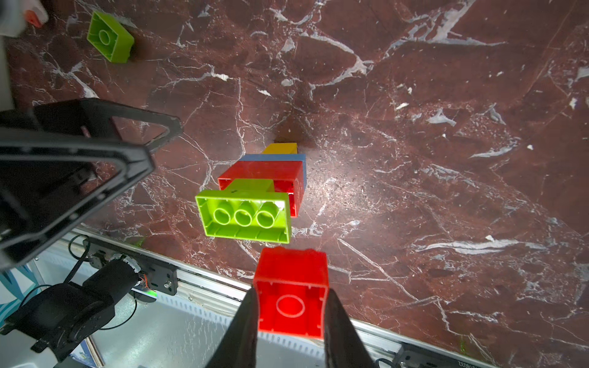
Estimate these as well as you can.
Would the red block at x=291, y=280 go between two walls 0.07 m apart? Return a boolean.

True

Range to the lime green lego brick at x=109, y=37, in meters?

0.231 m.

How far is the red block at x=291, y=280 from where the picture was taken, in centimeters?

8.7 cm.

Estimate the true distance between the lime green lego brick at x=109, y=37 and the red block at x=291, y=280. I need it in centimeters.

31.2 cm.

